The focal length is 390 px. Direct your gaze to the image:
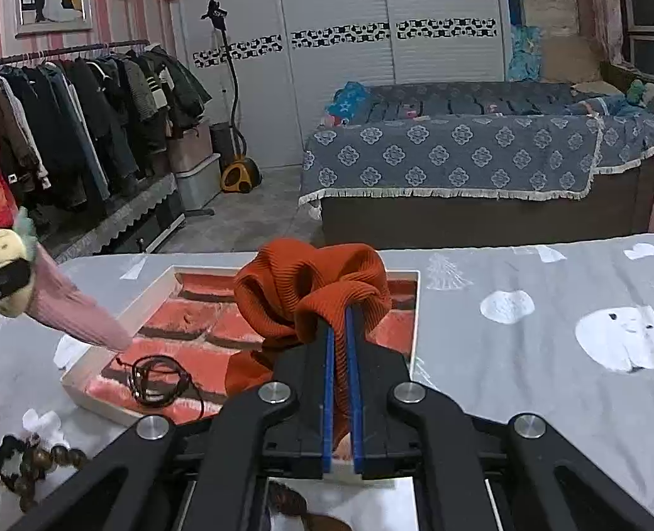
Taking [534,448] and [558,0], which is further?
[558,0]

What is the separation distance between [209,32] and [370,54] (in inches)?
60.26

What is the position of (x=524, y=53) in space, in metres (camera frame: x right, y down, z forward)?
(1.759, -1.830, 2.738)

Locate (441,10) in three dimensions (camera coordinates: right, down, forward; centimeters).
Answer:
(98.9, -215.7, 269.1)

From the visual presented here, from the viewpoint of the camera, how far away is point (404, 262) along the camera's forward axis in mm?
500

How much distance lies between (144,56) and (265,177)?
1640 mm

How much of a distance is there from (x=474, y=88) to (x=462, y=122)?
1.749 metres

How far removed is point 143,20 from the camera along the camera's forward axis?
8.286ft

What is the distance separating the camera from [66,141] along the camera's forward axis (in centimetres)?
139.0

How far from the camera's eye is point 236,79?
3.054 m

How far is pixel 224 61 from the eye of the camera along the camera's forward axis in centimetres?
316.7

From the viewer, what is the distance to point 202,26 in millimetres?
3000

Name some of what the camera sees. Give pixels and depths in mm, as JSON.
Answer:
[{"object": "worktop", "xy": [554, 356], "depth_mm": 302}]

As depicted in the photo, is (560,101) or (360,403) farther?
(560,101)

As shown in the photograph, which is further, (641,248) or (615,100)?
(615,100)

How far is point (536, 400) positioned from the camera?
27.0 centimetres

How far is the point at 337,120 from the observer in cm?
236.3

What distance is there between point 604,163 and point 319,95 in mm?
2569
